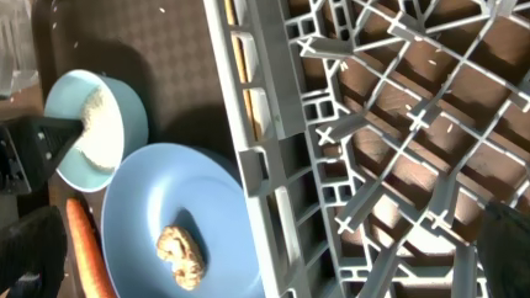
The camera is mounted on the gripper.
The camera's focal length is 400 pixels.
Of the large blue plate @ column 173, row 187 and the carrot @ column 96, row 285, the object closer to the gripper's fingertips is the large blue plate.
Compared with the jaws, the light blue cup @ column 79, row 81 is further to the left in the image.
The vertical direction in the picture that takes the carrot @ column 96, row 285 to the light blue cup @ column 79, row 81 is up.
